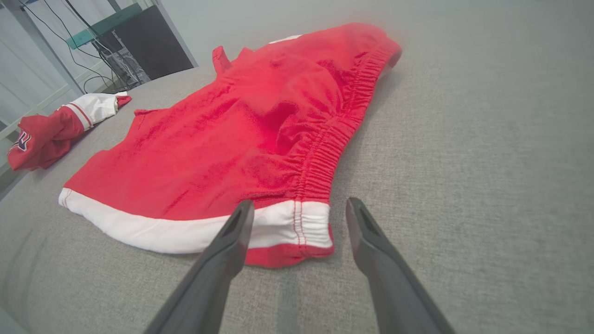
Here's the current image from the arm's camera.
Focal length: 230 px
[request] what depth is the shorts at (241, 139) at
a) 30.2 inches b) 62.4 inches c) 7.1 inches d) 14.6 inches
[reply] c
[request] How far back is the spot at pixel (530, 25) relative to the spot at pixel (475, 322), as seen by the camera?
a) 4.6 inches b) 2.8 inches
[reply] a
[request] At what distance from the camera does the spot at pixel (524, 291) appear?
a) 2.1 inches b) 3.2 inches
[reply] b
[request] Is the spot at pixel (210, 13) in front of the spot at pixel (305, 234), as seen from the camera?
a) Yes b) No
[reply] b
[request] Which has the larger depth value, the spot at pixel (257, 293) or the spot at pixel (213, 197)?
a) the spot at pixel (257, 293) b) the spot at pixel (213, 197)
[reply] b
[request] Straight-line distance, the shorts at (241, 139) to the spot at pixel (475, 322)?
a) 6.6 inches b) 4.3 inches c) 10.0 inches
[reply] a
